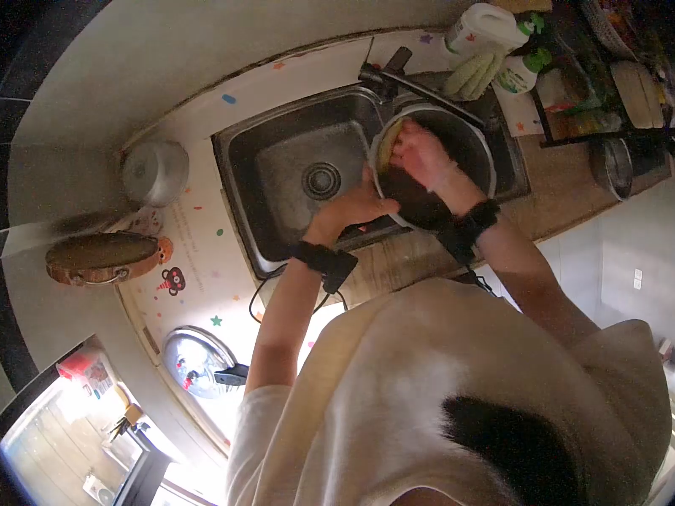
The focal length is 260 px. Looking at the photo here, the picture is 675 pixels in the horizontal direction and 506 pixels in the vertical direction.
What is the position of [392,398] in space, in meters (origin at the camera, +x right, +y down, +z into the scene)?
(0.045, 0.121, 0.189)

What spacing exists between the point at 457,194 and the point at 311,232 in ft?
0.713

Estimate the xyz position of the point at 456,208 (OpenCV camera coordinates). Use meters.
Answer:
(0.167, -0.066, 0.338)

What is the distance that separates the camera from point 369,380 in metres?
0.211

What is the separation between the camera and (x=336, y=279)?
0.408 m

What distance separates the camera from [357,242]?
0.553m

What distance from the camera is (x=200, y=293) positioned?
0.567m

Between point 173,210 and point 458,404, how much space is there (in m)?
0.655

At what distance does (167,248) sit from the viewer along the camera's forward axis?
1.786 feet

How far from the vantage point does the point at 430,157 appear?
344 mm

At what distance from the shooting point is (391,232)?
546mm

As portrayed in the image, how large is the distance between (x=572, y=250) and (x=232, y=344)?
2040mm

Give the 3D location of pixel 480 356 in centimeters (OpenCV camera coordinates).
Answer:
(12.0, 8.7, 18.2)

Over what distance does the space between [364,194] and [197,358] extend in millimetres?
589

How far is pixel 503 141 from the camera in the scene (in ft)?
1.728

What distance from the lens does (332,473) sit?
14.5 centimetres
